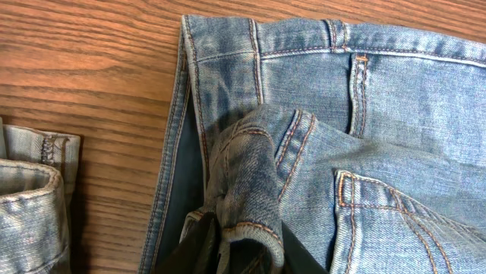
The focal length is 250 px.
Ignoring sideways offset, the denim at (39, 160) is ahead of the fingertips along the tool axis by 4.6 centimetres.
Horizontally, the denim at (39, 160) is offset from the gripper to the left.
